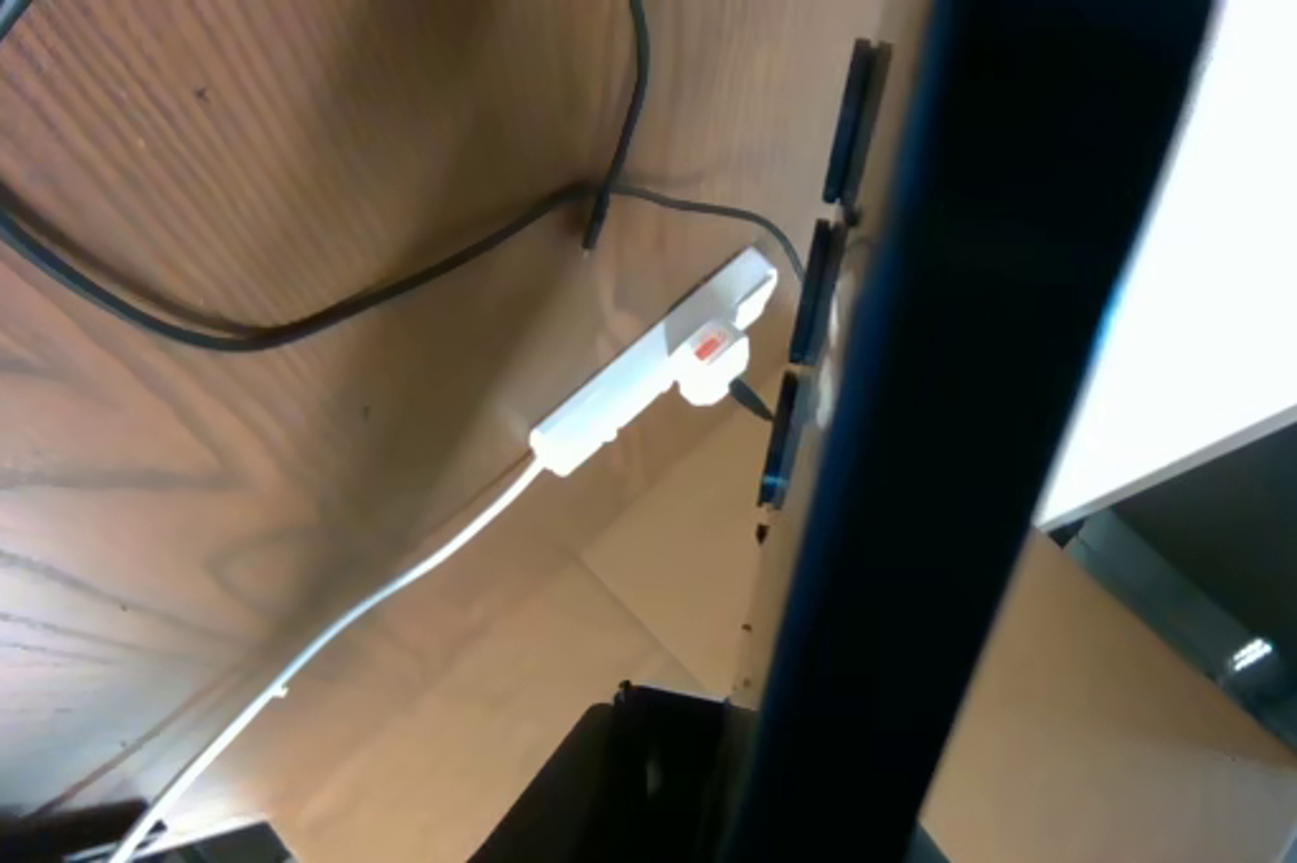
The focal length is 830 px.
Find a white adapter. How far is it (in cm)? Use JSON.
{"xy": [691, 354], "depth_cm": 54.1}
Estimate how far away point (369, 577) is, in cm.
51.1
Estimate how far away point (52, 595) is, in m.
0.29
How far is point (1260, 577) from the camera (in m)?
1.00
